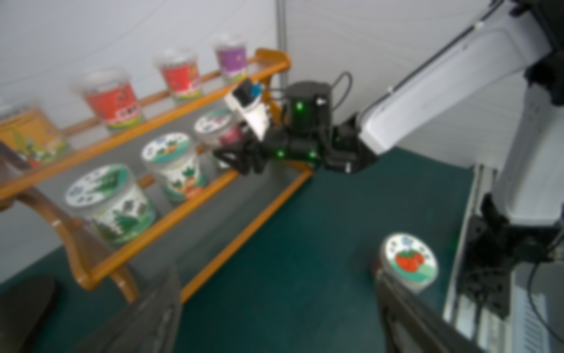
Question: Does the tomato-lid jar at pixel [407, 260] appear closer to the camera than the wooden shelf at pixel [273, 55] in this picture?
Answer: Yes

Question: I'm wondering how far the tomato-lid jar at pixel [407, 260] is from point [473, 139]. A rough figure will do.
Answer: approx 463 mm

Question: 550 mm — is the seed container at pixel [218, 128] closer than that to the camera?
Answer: Yes

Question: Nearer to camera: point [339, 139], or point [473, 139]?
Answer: Pretty sure it's point [339, 139].

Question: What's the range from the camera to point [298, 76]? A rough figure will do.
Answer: Depth: 839 mm.

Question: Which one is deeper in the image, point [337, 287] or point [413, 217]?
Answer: That's point [413, 217].

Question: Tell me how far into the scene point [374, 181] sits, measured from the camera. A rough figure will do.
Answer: About 568 mm from the camera.

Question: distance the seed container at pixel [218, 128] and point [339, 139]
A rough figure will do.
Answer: approx 204 mm

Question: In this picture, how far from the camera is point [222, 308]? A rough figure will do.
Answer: 374 mm from the camera.

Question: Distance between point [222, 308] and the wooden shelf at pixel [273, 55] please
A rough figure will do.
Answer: It's about 504 mm.

